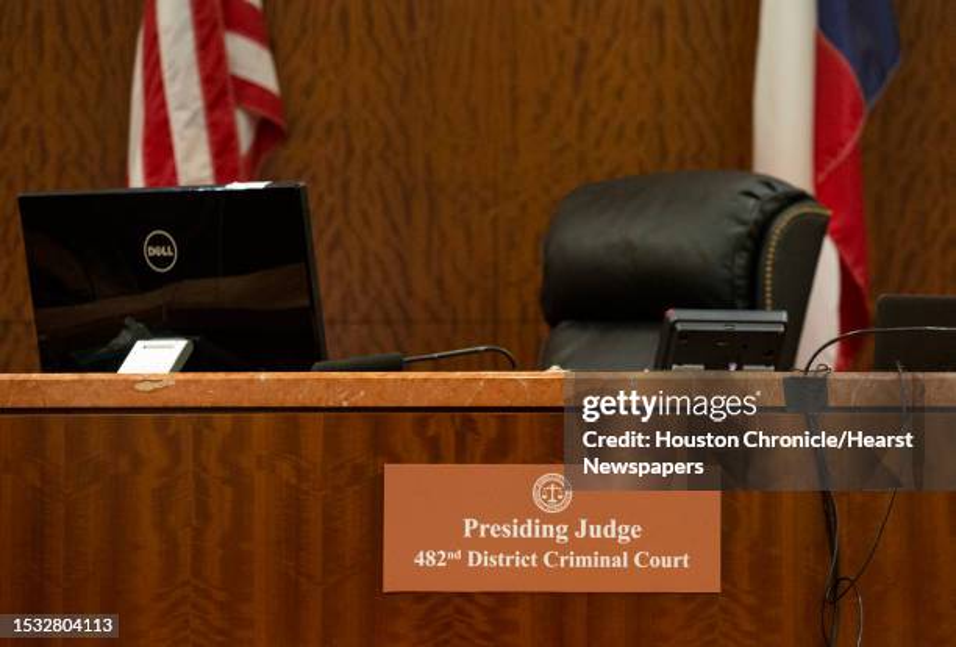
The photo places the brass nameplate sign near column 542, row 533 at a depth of 2.52 meters.
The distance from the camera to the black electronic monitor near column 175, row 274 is 3.04 meters.
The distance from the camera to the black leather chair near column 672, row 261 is 3.74 meters.
